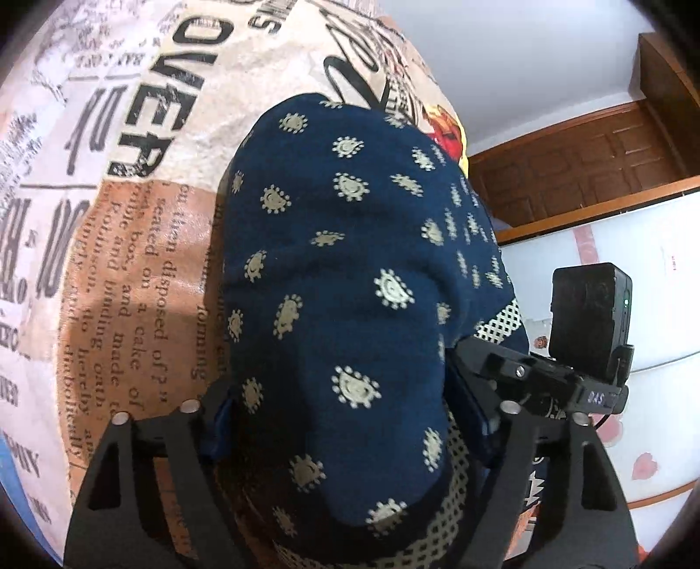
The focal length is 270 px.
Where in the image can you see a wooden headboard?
(582, 166)

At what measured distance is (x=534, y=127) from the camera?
148.9 centimetres

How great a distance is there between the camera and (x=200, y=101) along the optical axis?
0.098 m

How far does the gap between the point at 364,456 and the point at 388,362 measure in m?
0.027

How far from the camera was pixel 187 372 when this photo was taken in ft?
0.303

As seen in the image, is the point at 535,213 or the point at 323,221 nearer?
the point at 323,221

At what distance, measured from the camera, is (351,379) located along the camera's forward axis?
0.069 m

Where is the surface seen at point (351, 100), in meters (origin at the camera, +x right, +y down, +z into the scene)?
(-0.001, -0.116, 0.144)

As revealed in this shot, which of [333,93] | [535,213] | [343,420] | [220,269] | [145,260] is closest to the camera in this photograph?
[343,420]

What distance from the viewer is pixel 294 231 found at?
0.291 feet

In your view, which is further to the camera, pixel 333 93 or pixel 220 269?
pixel 333 93

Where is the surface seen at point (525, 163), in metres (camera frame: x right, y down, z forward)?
(1.321, -0.906, 1.586)

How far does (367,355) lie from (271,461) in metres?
0.051

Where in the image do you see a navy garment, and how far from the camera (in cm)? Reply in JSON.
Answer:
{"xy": [345, 280], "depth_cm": 7.5}

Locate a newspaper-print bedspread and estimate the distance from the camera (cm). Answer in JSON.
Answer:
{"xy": [145, 210], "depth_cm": 8.7}

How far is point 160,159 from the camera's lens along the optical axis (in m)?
0.093

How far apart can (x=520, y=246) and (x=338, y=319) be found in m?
1.334

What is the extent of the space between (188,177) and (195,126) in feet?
0.101

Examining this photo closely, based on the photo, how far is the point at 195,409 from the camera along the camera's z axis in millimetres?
68

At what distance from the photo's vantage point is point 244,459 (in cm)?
8.4
